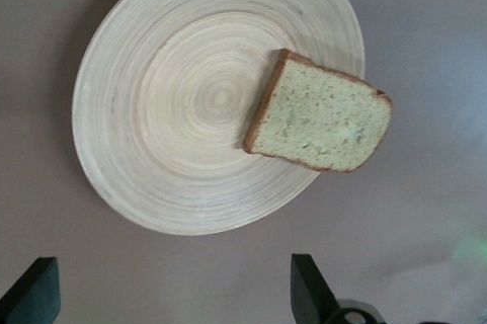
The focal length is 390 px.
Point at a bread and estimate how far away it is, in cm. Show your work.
Location: (323, 119)
Opposite edges: (302, 164), (340, 71)
Size in pixels = √((340 - 302)² + (164 - 71)²) = 100 px
Actual size ≈ 10.9 cm
Distance = focal length · actual size / size in pixels = 390 · 10.9 / 100 = 42.5 cm
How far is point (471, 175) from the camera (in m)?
0.68
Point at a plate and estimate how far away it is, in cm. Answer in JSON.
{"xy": [179, 60], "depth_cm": 37.0}
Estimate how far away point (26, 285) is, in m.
0.13
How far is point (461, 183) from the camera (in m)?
0.68
